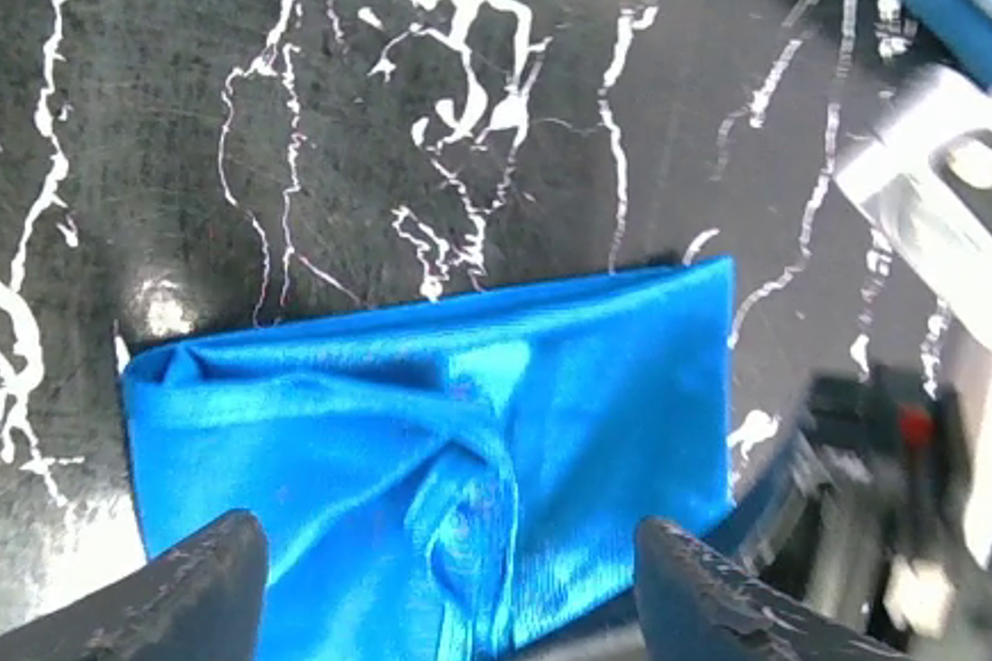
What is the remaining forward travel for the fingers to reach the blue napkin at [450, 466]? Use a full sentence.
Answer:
Looking down the gripper's axis, the fingertips are behind the blue napkin at [450, 466] by 53 mm.
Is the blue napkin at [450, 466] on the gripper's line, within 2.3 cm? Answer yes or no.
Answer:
No.
